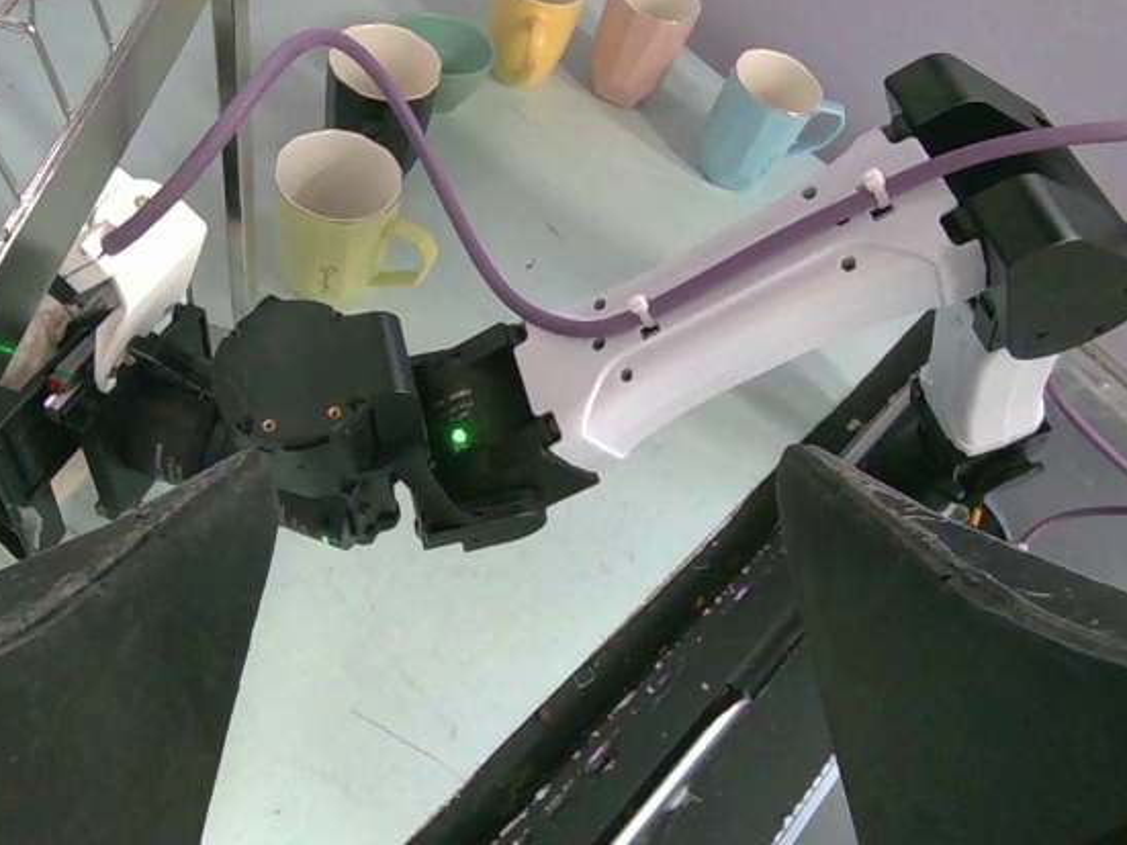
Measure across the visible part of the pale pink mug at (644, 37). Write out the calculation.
True size ~ 7.6 cm
Edges: (601, 22), (680, 50)
Size in the image = sqrt((680 - 601)**2 + (50 - 22)**2) = 84 px
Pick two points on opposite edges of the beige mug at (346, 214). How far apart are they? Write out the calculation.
True size ~ 11.2 cm
Edges: (324, 131), (366, 290)
Size in the image = sqrt((366 - 324)**2 + (290 - 131)**2) = 164 px
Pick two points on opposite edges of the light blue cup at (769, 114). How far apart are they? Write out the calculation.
True size ~ 12.7 cm
Edges: (704, 175), (812, 74)
Size in the image = sqrt((812 - 704)**2 + (175 - 74)**2) = 148 px
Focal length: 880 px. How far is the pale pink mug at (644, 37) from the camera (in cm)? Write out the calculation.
Distance from the camera = focal length * true size / size in the image = 880 * 7.6 / 84 = 79.6 cm
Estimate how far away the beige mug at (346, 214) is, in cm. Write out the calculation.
Distance from the camera = focal length * true size / size in the image = 880 * 11.2 / 164 = 60.1 cm
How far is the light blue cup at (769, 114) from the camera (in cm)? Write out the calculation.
Distance from the camera = focal length * true size / size in the image = 880 * 12.7 / 148 = 75.5 cm
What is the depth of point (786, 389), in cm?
72.6
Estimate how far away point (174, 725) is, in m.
0.107
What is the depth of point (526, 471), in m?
0.362
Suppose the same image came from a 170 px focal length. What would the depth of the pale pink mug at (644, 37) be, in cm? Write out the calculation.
Distance from the camera = focal length * true size / size in the image = 170 * 7.6 / 84 = 15.4 cm
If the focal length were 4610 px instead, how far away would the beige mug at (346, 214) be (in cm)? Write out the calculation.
Distance from the camera = focal length * true size / size in the image = 4610 * 11.2 / 164 = 314.8 cm
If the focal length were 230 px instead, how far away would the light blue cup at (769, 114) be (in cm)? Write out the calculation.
Distance from the camera = focal length * true size / size in the image = 230 * 12.7 / 148 = 19.7 cm
